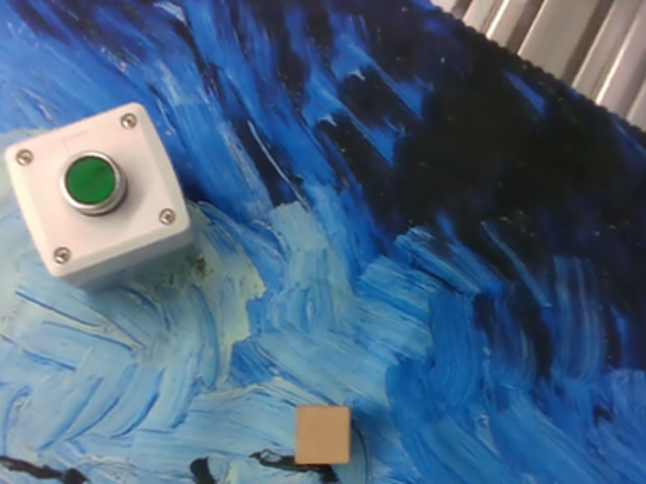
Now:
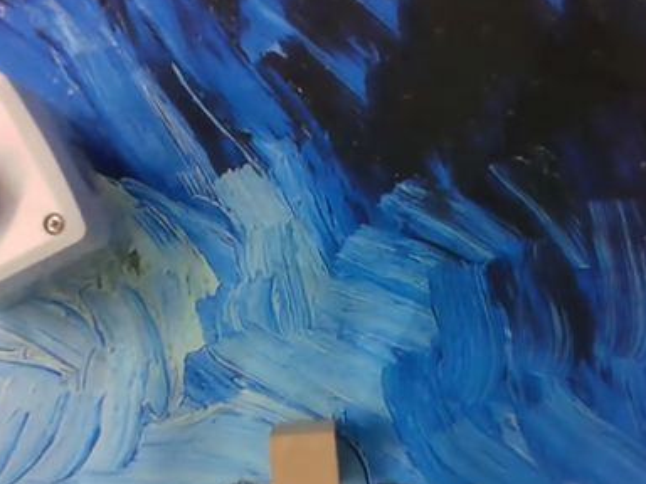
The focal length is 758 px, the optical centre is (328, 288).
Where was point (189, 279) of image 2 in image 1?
[242, 284]
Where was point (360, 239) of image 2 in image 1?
[379, 267]
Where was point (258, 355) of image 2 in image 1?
[289, 349]
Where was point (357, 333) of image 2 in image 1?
[369, 340]
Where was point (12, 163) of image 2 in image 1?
[143, 169]
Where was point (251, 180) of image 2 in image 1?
[299, 213]
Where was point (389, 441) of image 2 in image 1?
[387, 427]
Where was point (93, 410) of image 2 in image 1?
[154, 380]
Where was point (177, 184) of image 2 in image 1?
[241, 210]
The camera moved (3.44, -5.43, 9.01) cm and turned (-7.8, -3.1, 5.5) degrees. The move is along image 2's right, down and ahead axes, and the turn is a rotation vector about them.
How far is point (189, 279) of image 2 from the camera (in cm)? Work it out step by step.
Same point in image 1: (242, 284)
Lens distortion: small
Corrected for the turn = (242, 284) rotated by (7.8, 3.1, -5.5) degrees = (278, 187)
Disparity in y = 187 − 279 = -92 px
Pixels from centre = 187 − 288 = -101 px
Depth = (focal length × move down − pixels from centre × move ahead) ÷ disparity = (758 × (-5.43) − (-101) × 9.01) ÷ (-92) = (-4115.94 − (-910.01)) ÷ (-92) = -3205.93 ÷ (-92) = 34.8 cm
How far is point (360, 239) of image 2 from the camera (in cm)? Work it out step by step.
Same point in image 1: (379, 267)
Lens distortion: small
Corrected for the turn = (379, 267) rotated by (7.8, 3.1, -5.5) degrees = (414, 156)
Disparity in y = 156 − 239 = -83 px
Pixels from centre = 156 − 288 = -132 px
Depth = (focal length × move down − pixels from centre × move ahead) ÷ disparity = (758 × (-5.43) − (-132) × 9.01) ÷ (-83) = (-4115.94 − (-1189.32)) ÷ (-83) = -2926.62 ÷ (-83) = 35.3 cm
